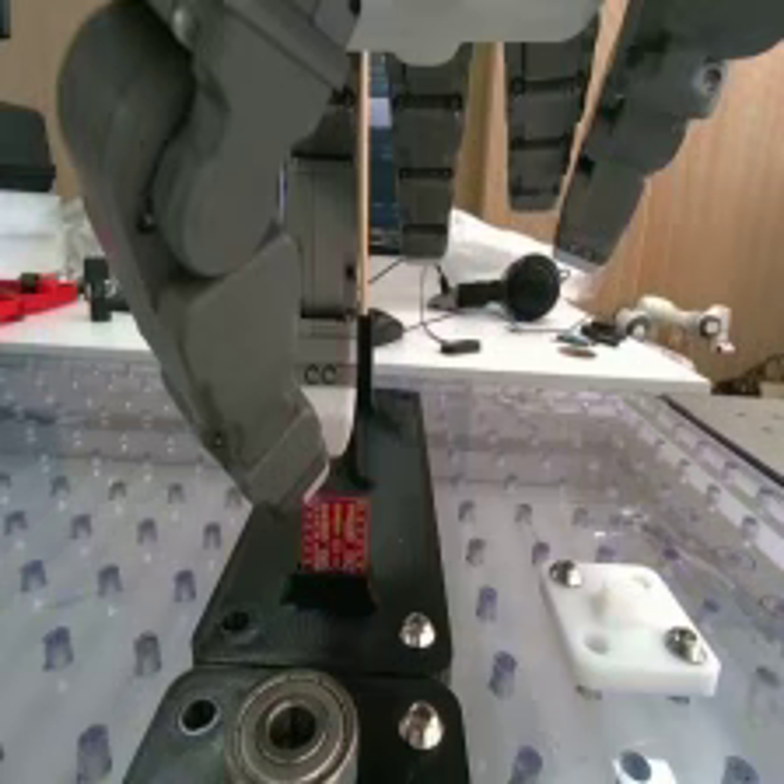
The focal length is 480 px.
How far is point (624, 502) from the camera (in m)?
0.220
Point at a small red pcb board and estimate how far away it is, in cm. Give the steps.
Location: (337, 530)
Edge pixels: (302, 533), (369, 533)
Apparent size = 369 - 302 = 67 px
True size ≈ 2.0 cm
Distance from the camera = focal length × true size / apparent size = 480 × 2.0 / 67 = 14.3 cm
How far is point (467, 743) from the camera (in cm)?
11.5
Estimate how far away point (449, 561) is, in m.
0.176
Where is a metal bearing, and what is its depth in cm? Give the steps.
Location: (295, 729)
Edge pixels: (232, 728), (355, 728)
Apparent size = 355 - 232 = 123 px
True size ≈ 2.2 cm
Distance from the camera = focal length × true size / apparent size = 480 × 2.2 / 123 = 8.6 cm
